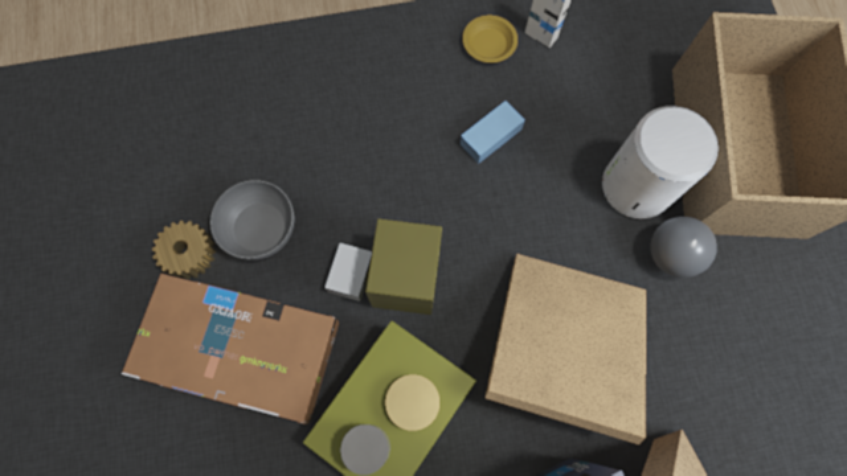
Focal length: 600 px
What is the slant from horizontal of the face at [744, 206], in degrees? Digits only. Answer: 90
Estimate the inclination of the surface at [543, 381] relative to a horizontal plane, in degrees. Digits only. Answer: 26
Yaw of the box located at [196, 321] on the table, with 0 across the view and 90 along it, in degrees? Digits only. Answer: 14
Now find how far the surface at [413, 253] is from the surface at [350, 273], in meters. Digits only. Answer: 0.08
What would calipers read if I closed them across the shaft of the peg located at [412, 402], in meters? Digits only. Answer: 0.05
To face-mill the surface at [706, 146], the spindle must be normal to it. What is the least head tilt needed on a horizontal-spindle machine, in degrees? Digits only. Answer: 90
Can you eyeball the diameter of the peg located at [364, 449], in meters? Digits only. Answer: 0.04
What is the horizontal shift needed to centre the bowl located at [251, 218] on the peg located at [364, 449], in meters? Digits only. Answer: 0.25
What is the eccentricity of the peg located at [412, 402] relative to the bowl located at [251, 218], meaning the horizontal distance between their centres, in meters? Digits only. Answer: 0.24
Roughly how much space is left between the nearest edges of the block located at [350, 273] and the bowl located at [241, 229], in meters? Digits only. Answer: 0.05
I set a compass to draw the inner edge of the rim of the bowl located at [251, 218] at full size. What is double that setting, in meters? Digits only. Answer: 0.08
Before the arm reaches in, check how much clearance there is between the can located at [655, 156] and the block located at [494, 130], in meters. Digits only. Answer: 0.10
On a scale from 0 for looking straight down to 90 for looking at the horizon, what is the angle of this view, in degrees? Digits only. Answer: 17
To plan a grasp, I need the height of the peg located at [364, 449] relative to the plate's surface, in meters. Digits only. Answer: 0.03
